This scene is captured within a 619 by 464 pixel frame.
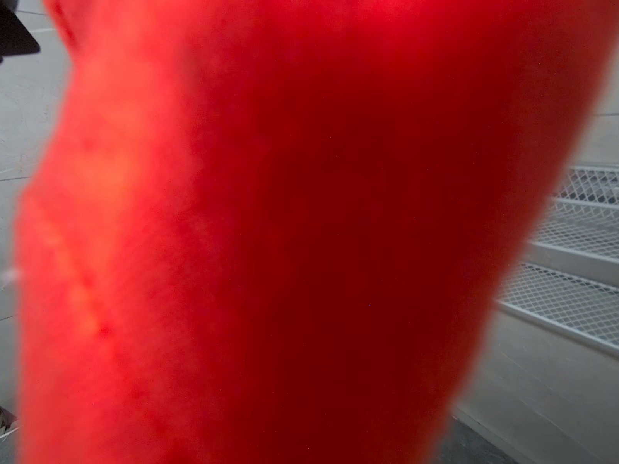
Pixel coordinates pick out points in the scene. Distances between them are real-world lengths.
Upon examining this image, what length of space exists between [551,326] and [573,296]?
5.2 centimetres

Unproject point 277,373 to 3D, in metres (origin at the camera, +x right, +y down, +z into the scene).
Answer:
(-0.009, 0.035, 0.069)

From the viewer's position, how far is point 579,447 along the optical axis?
0.41 meters

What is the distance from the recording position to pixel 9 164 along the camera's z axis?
419 millimetres

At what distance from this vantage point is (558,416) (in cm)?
42.2

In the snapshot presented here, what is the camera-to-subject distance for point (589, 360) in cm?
38.2

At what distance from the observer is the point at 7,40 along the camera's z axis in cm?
10.8

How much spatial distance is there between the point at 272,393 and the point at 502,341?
51.2cm

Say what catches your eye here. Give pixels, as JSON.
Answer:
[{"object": "white mesh basket", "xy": [587, 241]}, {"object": "cloth", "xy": [287, 241]}]

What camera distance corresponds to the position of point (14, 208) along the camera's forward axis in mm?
438

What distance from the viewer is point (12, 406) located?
0.50 m

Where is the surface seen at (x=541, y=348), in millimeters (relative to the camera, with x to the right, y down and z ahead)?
(333, 159, 416)

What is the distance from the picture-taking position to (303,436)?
0.06m

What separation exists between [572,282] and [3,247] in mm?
929
